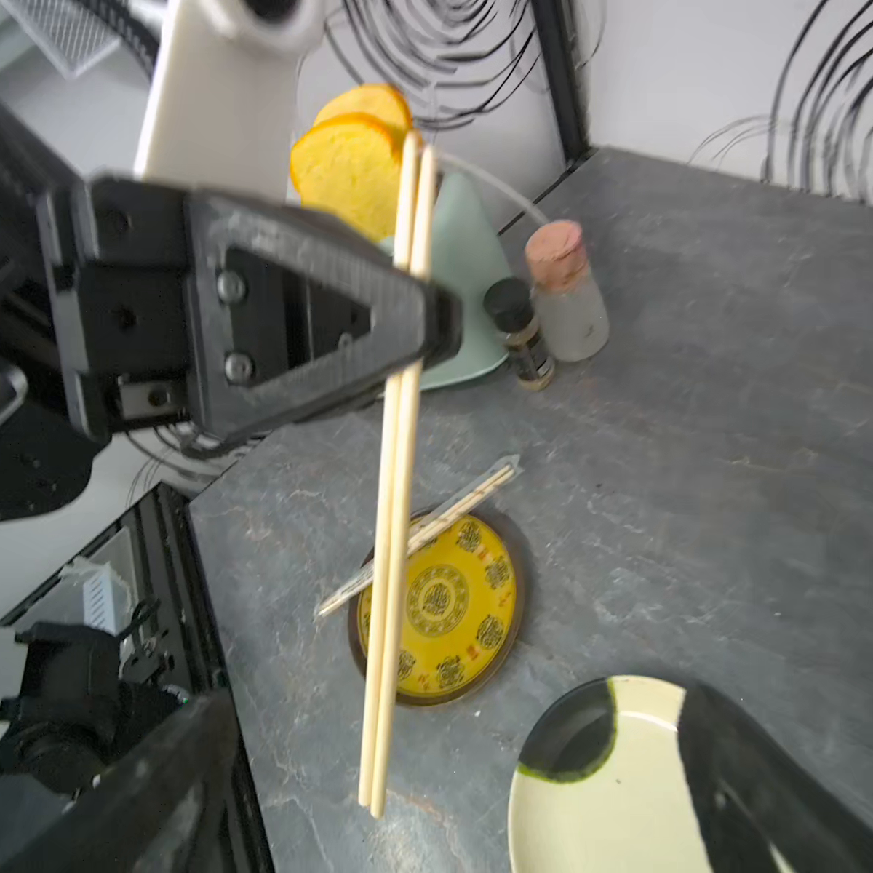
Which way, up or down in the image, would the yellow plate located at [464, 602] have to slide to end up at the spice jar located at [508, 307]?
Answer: up
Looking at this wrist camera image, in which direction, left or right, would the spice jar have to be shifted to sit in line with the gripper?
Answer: left
